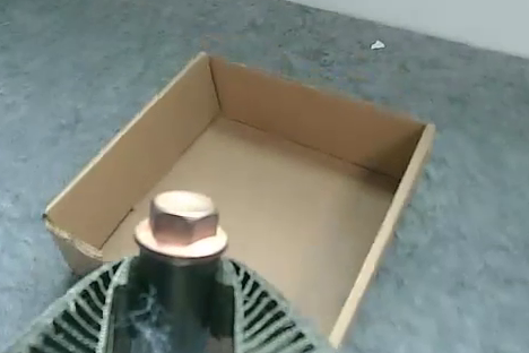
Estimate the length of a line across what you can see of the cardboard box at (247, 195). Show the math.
Real size ≈ 15.4 cm
Endpoints: (102, 151), (390, 238)
Size in the image = √((390 − 102)² + (238 − 151)²) = 301 px
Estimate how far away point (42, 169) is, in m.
0.35
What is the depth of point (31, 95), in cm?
40.3
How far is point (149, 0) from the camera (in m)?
0.48
